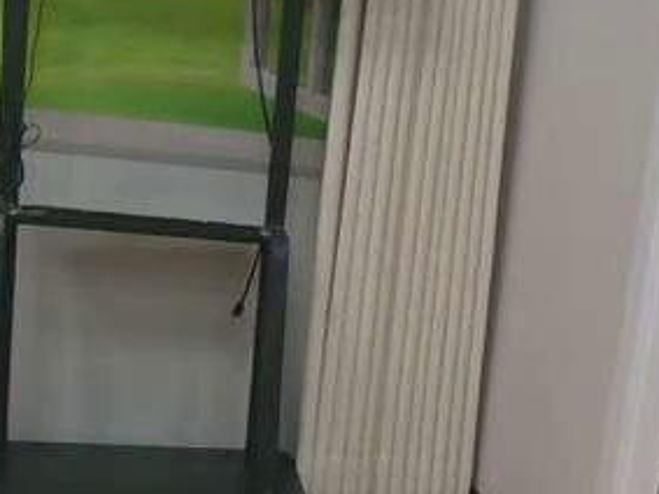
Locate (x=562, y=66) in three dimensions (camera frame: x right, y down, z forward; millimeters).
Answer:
(438, -337, 1721)

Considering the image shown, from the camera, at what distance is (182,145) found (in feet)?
6.43

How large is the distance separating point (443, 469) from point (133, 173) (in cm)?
91.4

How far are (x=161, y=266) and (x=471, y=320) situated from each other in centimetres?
67.2

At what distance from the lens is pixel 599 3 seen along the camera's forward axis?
5.207 feet

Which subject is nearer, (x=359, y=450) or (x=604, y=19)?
(x=604, y=19)

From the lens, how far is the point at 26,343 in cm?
196.5

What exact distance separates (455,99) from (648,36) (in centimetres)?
52.3

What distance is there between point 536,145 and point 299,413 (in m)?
0.77

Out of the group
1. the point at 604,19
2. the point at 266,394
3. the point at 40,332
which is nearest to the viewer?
the point at 604,19

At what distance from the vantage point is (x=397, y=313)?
191.0cm

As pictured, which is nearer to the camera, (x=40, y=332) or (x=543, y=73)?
(x=543, y=73)

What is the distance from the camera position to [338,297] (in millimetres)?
1887

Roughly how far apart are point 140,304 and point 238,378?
269mm

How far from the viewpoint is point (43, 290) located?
6.421 feet

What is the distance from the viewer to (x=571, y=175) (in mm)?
1629

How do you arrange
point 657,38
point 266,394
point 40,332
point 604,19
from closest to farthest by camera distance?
point 657,38 → point 604,19 → point 266,394 → point 40,332

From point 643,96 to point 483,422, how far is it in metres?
0.85

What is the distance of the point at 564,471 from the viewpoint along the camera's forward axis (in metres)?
1.55

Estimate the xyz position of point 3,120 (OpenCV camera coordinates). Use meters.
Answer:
(-0.613, -0.236, 1.776)

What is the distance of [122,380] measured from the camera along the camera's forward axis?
200.0cm

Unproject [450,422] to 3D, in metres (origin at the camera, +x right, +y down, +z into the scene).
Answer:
(0.261, 0.382, 1.939)
